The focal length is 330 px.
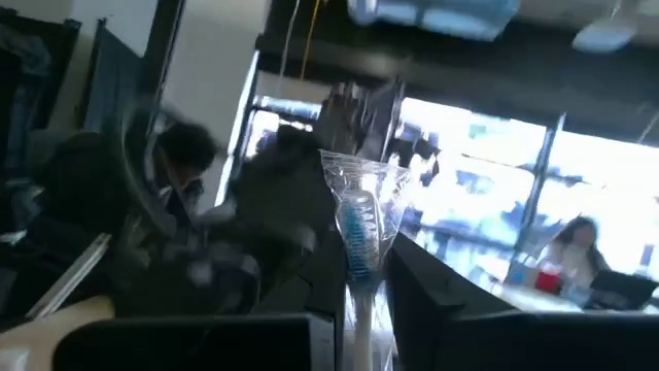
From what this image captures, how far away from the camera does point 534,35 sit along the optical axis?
266.4cm

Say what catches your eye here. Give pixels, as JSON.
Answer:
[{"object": "wrapped toothbrush", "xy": [360, 232]}]

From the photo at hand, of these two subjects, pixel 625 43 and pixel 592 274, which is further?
pixel 625 43

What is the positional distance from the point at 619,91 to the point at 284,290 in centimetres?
360.0

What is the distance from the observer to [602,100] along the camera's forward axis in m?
2.715

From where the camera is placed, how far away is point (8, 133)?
1739 mm

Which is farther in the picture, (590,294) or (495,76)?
(495,76)

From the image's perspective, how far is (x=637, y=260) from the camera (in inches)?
113.08

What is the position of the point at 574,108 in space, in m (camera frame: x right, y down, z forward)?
(1.979, -0.633, 2.741)

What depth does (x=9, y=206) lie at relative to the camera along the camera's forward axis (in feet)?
2.049

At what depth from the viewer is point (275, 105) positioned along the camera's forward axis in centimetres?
279.4

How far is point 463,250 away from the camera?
3.171 metres

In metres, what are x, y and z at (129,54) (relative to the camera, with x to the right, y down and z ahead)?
(-1.381, -0.872, 2.197)

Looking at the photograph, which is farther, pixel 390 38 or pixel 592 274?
pixel 390 38

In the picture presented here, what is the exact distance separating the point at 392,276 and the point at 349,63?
2.862 metres

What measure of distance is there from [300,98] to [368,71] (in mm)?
607

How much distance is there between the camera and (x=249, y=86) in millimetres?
2781

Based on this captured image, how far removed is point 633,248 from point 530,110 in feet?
5.038
